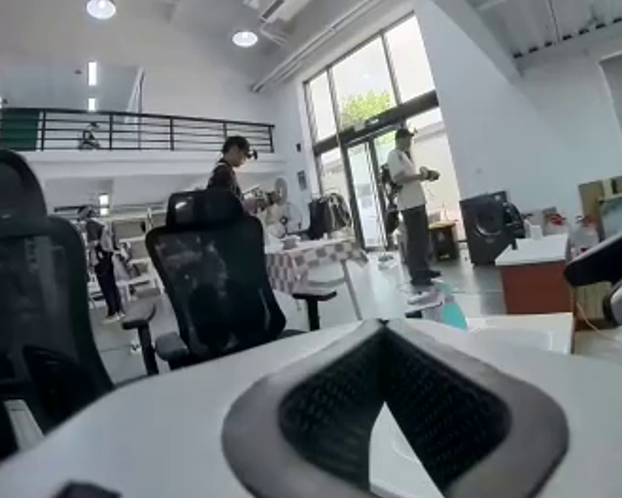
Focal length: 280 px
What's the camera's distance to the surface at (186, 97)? Looks like 605.0cm.
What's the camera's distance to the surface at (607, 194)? Looks like 233.6cm.
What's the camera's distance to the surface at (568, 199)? Looks like 281.7cm.
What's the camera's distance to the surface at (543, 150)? Looks like 289.6cm.
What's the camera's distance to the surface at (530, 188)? Looks like 317.7cm.
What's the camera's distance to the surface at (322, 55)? Looks like 532.2cm.
